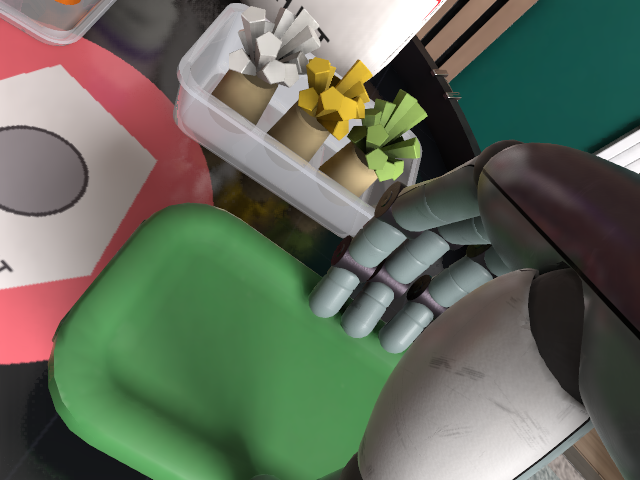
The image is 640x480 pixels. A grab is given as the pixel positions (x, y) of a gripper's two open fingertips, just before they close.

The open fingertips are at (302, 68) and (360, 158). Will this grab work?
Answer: No

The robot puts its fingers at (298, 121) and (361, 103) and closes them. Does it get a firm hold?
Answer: Yes

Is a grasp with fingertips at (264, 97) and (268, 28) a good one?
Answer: No

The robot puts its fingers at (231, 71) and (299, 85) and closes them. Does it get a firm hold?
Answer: No

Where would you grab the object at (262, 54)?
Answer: [[236, 44], [298, 76]]

